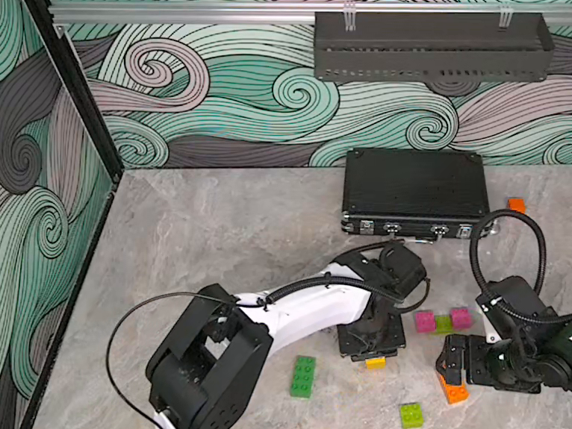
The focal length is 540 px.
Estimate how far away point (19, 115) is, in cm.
92.8
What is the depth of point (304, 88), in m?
1.129
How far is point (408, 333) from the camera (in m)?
0.976
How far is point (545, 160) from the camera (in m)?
1.271
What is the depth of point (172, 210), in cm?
116.5
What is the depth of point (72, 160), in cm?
109.9
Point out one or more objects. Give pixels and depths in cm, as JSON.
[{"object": "lime green small lego brick", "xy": [411, 415], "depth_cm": 86.3}, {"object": "dark green long lego brick", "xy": [305, 372], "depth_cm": 91.0}]
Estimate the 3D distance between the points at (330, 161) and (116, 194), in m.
0.482
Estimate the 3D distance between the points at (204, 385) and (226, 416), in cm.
3.9
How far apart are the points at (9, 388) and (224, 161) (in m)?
0.615
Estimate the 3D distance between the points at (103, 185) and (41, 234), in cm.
27.8
